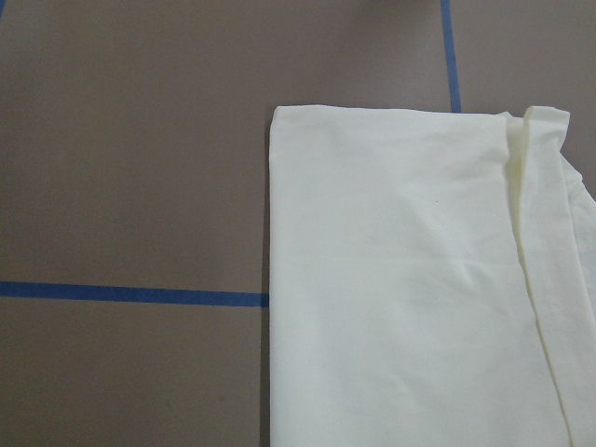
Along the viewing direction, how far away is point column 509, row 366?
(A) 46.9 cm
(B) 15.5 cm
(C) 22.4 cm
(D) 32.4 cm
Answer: D
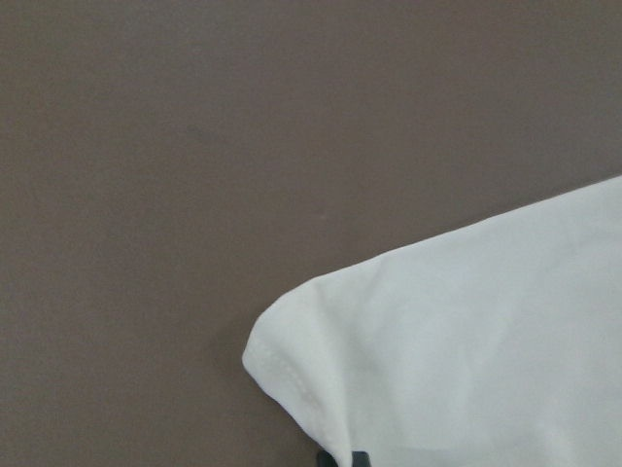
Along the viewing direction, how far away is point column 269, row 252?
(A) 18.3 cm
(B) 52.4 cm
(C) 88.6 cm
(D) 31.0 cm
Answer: A
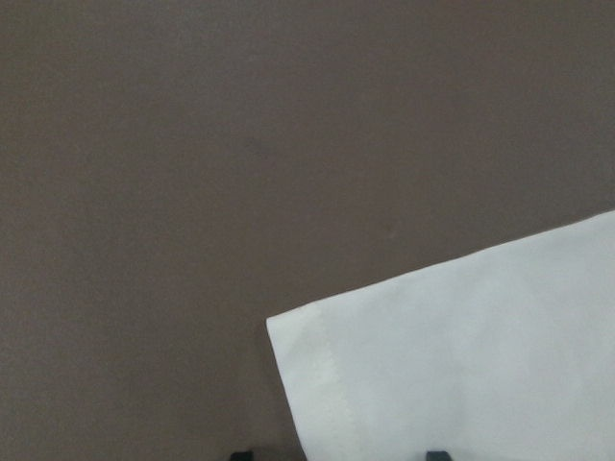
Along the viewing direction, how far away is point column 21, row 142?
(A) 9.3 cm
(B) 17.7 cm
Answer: B
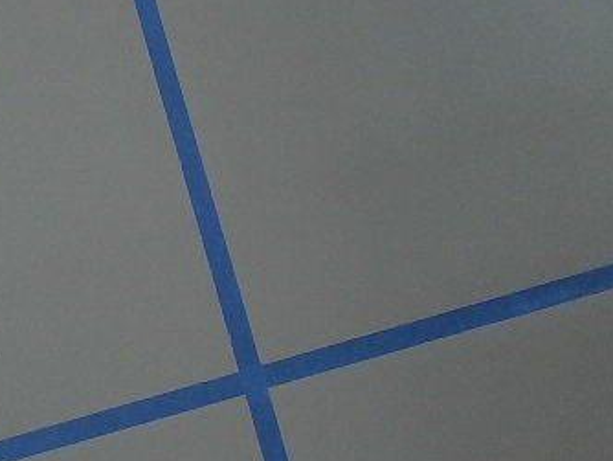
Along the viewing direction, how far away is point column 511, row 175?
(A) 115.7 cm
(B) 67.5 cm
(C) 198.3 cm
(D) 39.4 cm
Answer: D
